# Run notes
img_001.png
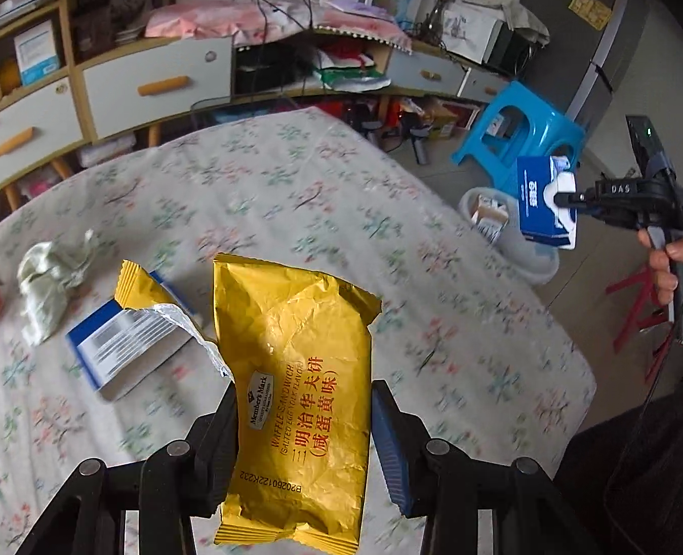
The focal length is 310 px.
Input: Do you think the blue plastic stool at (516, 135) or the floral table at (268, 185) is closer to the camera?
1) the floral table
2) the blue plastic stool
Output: 1) the floral table
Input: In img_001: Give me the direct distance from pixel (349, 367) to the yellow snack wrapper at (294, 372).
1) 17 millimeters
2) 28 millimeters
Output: 1) 17 millimeters
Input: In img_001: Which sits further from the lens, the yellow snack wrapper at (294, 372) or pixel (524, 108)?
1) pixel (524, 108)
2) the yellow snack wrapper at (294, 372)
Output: 1) pixel (524, 108)
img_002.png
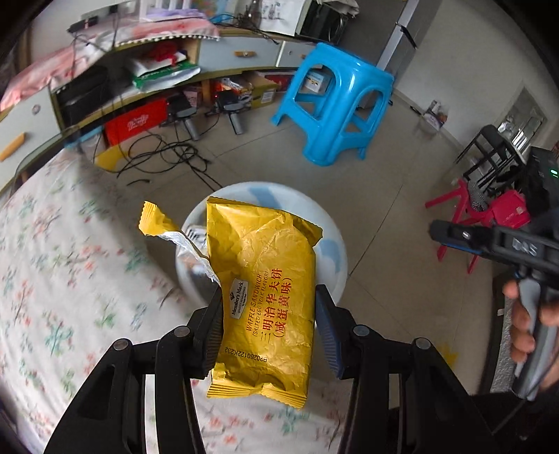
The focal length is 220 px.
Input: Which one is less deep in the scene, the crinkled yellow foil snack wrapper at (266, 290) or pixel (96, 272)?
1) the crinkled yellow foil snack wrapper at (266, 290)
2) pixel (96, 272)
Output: 1) the crinkled yellow foil snack wrapper at (266, 290)
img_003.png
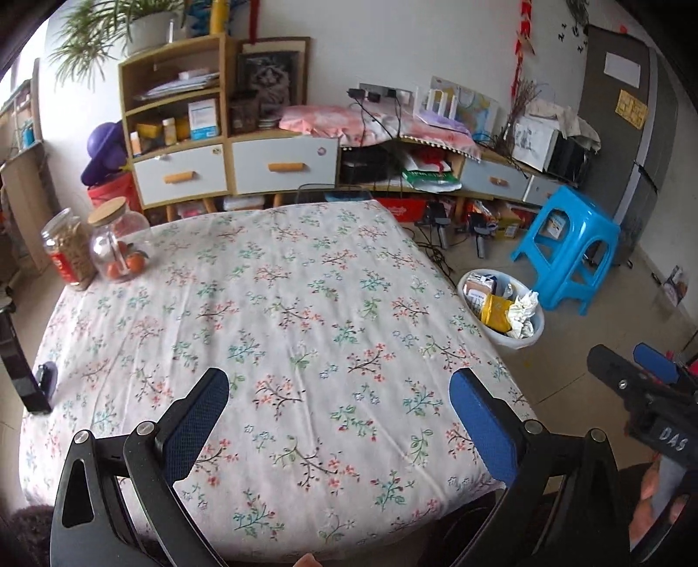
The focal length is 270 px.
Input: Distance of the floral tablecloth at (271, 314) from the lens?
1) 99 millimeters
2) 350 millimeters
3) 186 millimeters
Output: 2) 350 millimeters
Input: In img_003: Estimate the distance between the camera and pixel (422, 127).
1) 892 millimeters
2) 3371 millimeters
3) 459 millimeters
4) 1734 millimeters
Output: 1) 892 millimeters
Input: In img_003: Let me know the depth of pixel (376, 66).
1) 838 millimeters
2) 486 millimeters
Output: 1) 838 millimeters
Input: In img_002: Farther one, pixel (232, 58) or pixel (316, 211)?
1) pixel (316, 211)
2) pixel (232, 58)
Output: 2) pixel (232, 58)
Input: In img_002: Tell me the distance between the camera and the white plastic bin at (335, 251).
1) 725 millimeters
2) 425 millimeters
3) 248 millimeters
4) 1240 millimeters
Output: 3) 248 millimeters
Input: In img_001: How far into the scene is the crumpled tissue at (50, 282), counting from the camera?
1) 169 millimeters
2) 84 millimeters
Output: 1) 169 millimeters
